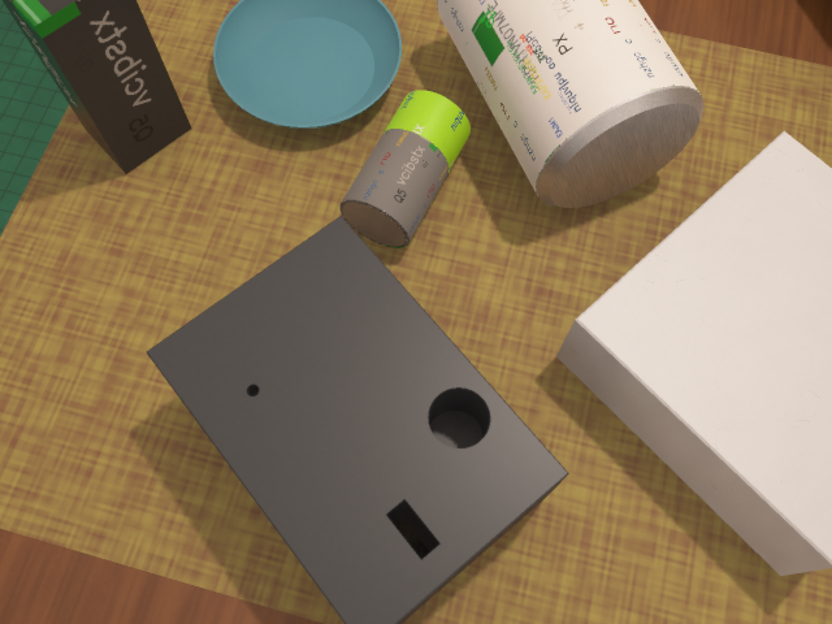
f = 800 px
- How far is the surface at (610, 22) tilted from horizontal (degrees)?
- 7 degrees
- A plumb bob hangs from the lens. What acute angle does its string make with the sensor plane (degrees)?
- 68 degrees
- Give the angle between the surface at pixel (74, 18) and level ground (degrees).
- 90 degrees
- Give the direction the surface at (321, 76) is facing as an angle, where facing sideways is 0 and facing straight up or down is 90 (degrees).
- 90 degrees
